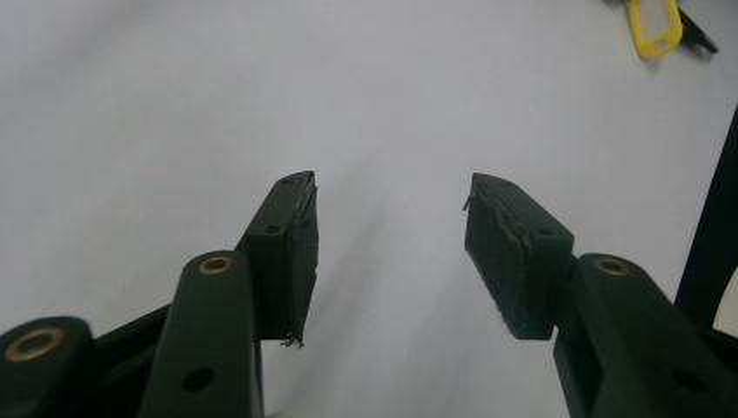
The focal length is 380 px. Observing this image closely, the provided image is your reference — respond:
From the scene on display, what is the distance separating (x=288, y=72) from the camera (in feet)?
0.590

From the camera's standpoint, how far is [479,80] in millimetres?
197

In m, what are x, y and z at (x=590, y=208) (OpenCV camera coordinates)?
(0.109, -0.001, 0.184)

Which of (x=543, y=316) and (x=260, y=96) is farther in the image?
(x=260, y=96)

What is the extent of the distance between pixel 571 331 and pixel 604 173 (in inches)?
5.96

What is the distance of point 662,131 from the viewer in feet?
0.677

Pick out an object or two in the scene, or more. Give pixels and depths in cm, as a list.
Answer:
- yellow tag [653, 33]: 21.3 cm

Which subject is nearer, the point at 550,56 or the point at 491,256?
the point at 491,256

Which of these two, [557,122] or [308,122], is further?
[557,122]

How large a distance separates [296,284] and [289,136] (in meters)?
0.100

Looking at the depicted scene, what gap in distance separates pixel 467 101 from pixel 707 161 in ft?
0.454

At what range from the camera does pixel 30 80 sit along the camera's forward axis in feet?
0.521

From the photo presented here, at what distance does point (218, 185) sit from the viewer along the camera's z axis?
0.517 ft

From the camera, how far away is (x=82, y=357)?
0.058m

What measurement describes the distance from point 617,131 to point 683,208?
0.051m

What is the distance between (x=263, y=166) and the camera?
0.536 feet

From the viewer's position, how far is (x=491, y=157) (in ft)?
0.602

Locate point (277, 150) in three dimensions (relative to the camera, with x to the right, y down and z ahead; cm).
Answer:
(-4.0, -2.6, 16.7)
